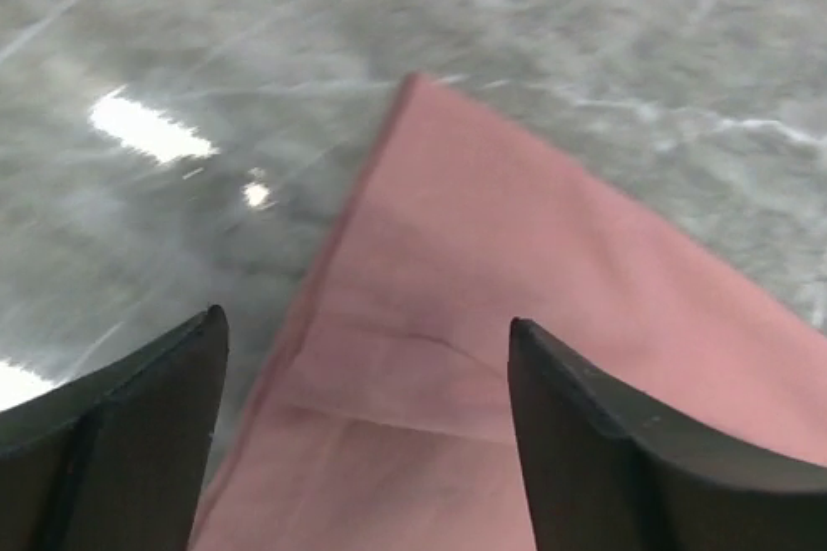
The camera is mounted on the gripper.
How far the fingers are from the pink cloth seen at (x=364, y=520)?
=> 4 in
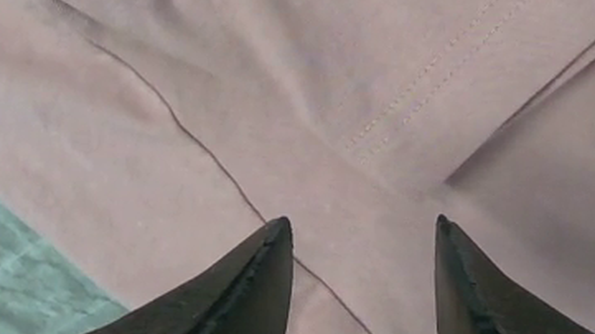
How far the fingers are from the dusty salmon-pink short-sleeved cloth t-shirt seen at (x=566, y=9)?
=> 3 in
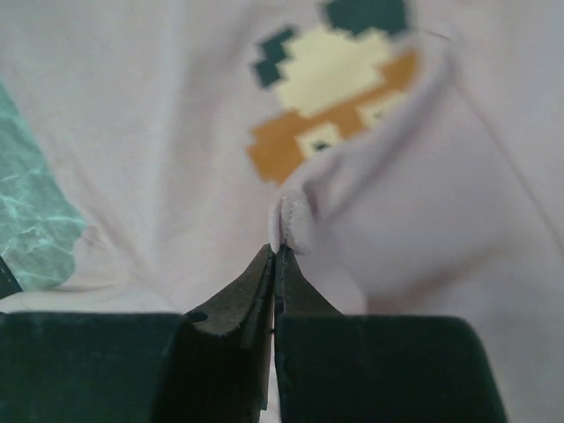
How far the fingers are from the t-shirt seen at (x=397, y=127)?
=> 3 in
